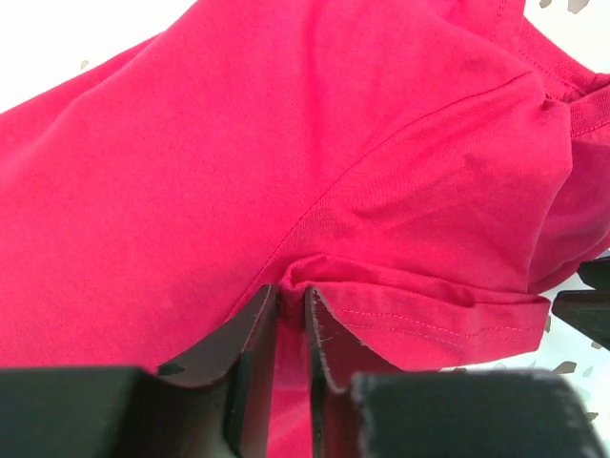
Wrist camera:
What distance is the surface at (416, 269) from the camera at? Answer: 179 mm.
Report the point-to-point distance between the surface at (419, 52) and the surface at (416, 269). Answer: 98 mm.
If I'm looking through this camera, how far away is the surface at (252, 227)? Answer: 159 mm.
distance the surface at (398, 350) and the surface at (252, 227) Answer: 92 mm.
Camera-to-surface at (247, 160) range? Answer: 159 mm.
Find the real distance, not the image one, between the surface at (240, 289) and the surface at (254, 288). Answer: 6 mm.
